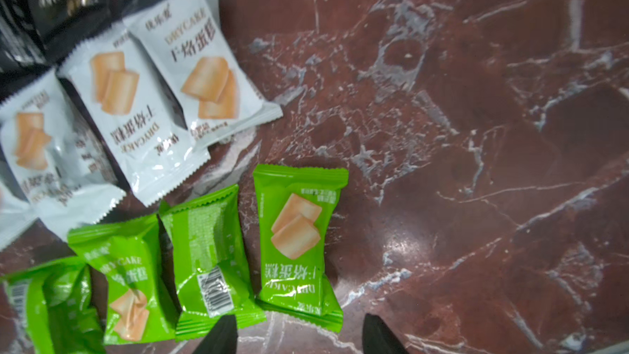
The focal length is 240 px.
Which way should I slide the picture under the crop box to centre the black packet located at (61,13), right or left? Right
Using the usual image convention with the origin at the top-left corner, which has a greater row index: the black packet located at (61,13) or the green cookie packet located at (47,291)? The green cookie packet
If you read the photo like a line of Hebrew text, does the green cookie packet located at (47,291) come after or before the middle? After
